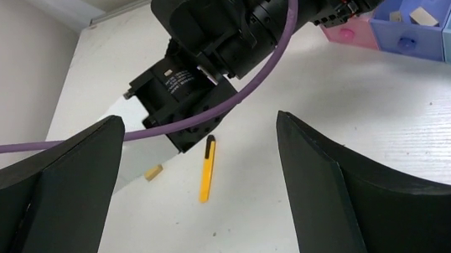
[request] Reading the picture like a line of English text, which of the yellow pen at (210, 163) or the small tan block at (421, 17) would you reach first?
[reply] the yellow pen
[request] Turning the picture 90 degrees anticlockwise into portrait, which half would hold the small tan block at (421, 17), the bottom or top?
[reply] top
